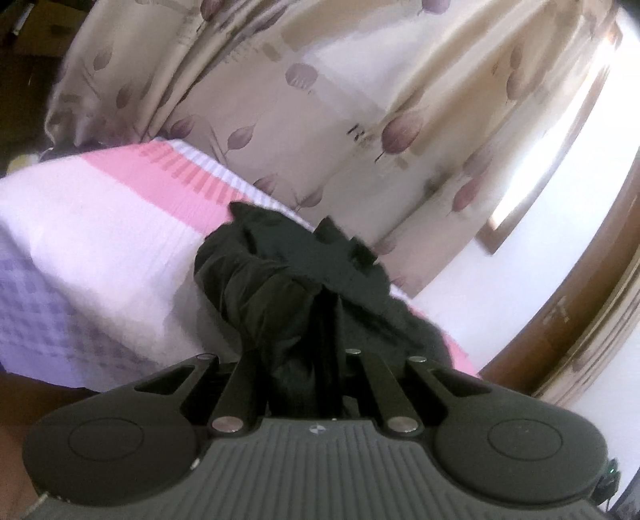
When the point at (437, 274) and the point at (94, 242) are compared by distance to the camera, the closer is the point at (94, 242).
The straight-line distance between the point at (415, 210) and the point at (455, 50) is 47.7 cm.
Between the point at (455, 50) and the point at (527, 308), the one that lies farther from the camera is the point at (527, 308).
The camera is separated from the point at (201, 243) by 36.7 cm.
